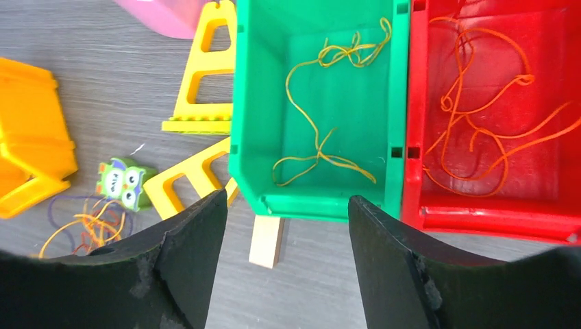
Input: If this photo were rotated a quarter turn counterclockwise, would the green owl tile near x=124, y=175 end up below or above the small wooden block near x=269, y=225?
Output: below
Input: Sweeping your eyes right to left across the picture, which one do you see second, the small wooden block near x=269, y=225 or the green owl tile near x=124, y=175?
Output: the green owl tile
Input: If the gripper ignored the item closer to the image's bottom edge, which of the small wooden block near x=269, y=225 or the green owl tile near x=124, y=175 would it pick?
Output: the green owl tile
